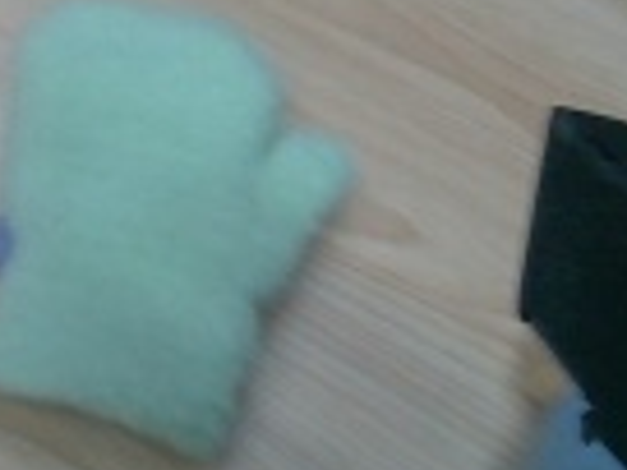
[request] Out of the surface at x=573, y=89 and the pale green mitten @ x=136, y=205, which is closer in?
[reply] That's the pale green mitten @ x=136, y=205.
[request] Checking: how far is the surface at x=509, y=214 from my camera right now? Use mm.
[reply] 273 mm from the camera.
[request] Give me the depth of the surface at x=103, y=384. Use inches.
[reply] About 8.3 in.
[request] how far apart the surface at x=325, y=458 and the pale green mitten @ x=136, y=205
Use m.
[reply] I'd say 0.070 m.
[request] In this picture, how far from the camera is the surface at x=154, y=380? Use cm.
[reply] The depth is 21.4 cm.
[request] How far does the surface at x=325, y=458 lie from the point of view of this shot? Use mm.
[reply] Roughly 232 mm.
